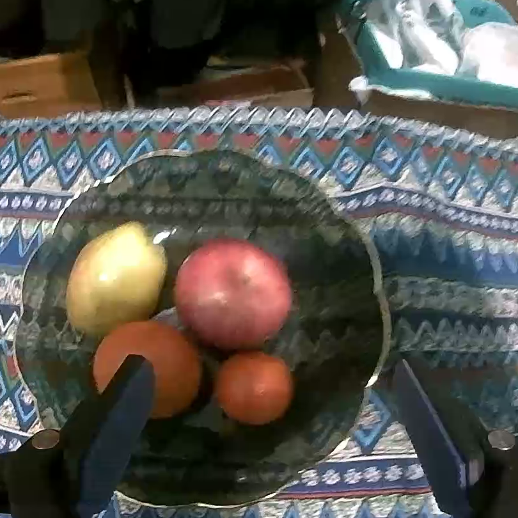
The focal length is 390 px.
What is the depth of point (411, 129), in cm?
34.4
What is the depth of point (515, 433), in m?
0.246
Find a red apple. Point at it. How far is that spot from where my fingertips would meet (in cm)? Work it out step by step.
Where the fingertips would meet: pixel (271, 358), depth ≈ 13.1 cm
Red apple: pixel (233, 290), depth ≈ 22.8 cm
Ahead = object depth − fingertip depth = 22.8 − 13.1 = 9.7 cm
Right of the fingertips ≈ -2.2 cm
Down from the fingertips ≈ -1.5 cm
Straight-line distance = √(ahead² + right² + down²) = √(9.7² + (-2.2)² + (-1.5)²) = 10.1 cm
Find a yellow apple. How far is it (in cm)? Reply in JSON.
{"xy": [116, 279], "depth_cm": 22.8}
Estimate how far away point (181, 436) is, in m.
0.243
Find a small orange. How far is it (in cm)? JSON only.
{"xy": [172, 357], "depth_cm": 21.8}
